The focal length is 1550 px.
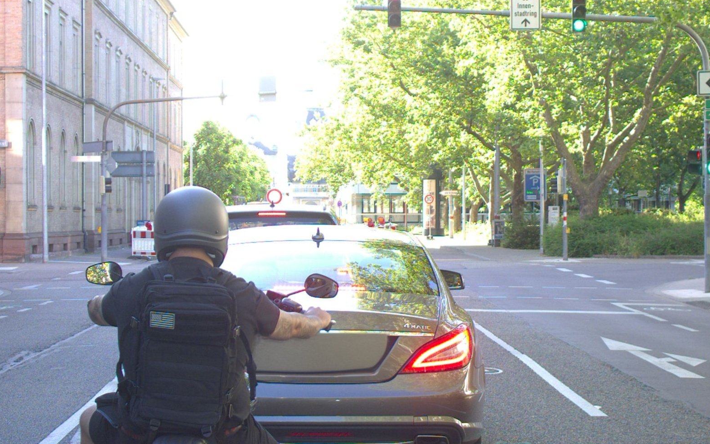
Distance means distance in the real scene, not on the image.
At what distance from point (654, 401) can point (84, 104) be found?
4677 cm

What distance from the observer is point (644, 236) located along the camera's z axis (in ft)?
178

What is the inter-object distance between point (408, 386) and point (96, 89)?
5355cm

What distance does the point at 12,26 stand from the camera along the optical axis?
4823cm

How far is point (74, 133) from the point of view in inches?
2175

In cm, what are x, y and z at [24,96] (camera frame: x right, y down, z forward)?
(-1029, -388, 4814)

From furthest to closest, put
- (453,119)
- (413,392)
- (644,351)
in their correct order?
(453,119) → (644,351) → (413,392)

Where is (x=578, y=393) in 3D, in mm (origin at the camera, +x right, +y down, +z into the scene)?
(1918, 1461, 13331)

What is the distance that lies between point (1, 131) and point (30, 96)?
138 centimetres

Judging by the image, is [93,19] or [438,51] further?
[438,51]

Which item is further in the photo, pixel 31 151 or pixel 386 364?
pixel 31 151

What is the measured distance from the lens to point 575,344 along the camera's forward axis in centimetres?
1856

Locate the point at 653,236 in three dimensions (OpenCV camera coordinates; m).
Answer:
(10.27, 0.49, 53.55)

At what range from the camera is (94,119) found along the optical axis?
6009 cm

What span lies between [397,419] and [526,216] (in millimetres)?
65165

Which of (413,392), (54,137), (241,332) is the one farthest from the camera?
(54,137)

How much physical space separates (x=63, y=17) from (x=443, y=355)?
4746 cm

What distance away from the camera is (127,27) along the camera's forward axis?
67.3 metres

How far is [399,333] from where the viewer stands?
8058mm

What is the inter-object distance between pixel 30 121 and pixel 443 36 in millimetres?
26864

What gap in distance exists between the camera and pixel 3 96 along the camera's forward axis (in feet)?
158

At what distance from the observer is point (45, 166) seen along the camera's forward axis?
166 feet

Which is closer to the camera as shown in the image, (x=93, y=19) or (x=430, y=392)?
(x=430, y=392)
